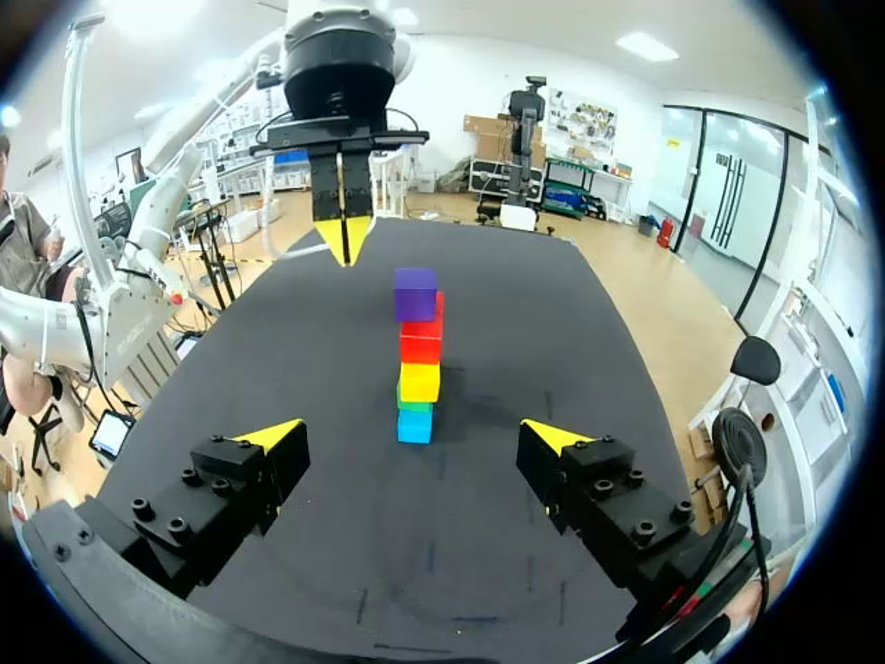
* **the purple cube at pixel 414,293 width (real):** 0.029 meters
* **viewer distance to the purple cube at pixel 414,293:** 0.206 meters
